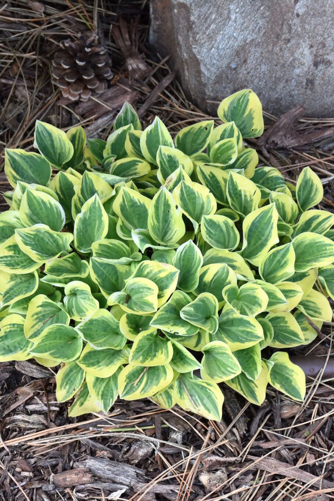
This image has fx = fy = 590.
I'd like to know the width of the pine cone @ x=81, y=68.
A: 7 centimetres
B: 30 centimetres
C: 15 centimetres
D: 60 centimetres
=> A: 7 centimetres
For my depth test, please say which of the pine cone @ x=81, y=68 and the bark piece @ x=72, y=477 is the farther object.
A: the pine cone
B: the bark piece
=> A: the pine cone
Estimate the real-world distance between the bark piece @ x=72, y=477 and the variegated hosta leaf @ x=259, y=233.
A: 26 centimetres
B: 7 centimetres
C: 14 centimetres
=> A: 26 centimetres
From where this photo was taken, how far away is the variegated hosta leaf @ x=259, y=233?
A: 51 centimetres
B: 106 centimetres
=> A: 51 centimetres
